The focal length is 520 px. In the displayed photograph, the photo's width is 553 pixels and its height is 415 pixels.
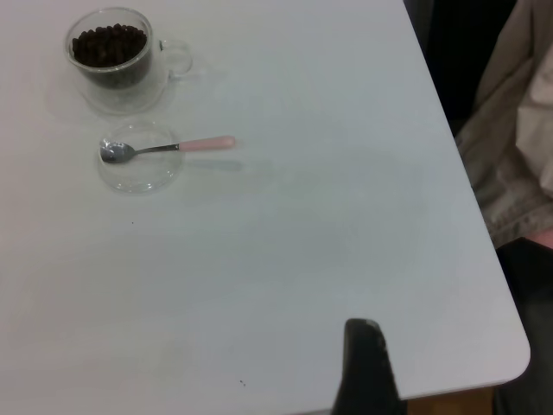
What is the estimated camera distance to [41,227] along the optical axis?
1.653 ft

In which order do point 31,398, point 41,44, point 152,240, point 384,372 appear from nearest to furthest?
point 384,372 < point 31,398 < point 152,240 < point 41,44

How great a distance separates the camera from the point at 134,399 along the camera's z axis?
0.44 m

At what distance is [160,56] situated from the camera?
60.6 cm

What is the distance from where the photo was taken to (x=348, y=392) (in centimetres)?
9.2

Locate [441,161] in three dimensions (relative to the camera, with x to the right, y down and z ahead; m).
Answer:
(0.174, -0.053, 0.543)

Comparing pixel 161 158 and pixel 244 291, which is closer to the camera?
pixel 244 291

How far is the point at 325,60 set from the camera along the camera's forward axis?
1.977 ft

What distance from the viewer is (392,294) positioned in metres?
0.48

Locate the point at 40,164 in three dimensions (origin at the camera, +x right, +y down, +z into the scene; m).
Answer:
(-0.233, -0.048, 0.534)

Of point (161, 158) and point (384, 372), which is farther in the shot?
point (161, 158)

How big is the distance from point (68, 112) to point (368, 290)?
0.36 m

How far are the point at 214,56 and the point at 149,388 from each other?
0.37 m

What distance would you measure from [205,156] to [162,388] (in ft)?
0.76

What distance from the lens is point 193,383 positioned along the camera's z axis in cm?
44.3

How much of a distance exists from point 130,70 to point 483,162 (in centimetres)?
52.2

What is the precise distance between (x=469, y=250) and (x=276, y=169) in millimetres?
202

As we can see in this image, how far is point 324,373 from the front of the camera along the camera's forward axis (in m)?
0.45

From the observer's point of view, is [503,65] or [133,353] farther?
[503,65]

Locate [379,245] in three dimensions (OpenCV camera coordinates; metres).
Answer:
(0.102, 0.032, 0.500)

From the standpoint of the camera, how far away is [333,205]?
519mm

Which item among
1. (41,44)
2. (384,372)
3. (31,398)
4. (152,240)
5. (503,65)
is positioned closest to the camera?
(384,372)

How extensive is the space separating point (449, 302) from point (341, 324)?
0.10 m
